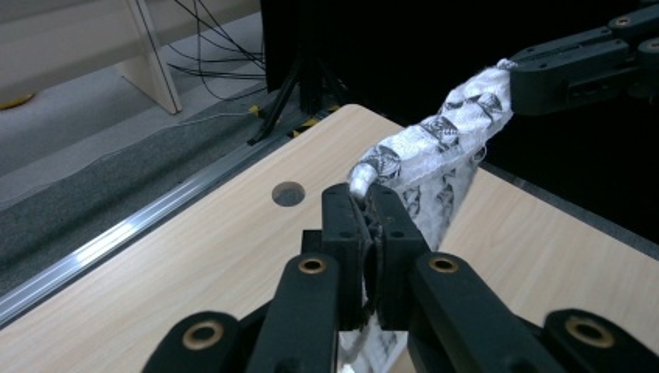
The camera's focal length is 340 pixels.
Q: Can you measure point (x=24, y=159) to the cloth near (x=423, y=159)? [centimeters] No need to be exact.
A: Around 181cm.
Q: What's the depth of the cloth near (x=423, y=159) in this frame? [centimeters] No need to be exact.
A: Around 13cm.
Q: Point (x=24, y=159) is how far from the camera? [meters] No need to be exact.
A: Around 1.39m.
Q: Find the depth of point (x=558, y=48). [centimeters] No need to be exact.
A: Around 14cm.
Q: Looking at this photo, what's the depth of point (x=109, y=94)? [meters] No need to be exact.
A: Around 1.72m.
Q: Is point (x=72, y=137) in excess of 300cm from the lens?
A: No.
